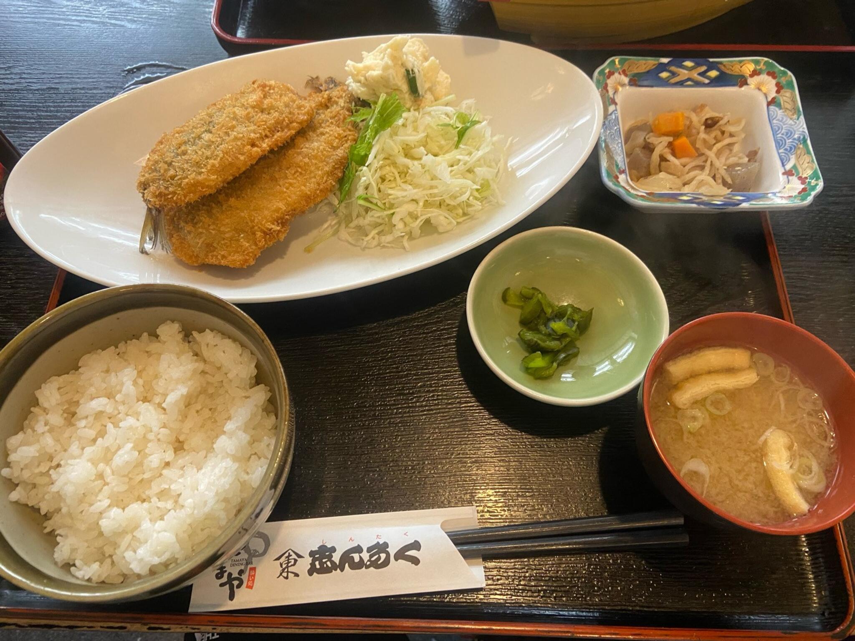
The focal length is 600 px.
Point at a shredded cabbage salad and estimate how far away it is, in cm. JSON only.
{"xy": [419, 178], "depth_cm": 32.8}
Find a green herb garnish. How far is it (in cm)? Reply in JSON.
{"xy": [368, 137], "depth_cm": 33.1}
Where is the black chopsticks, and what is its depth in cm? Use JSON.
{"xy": [575, 536], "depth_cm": 25.2}
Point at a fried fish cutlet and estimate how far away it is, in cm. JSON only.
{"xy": [267, 191], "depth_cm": 31.0}
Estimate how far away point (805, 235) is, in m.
0.329
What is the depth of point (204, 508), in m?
0.228
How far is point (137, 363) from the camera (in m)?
0.259
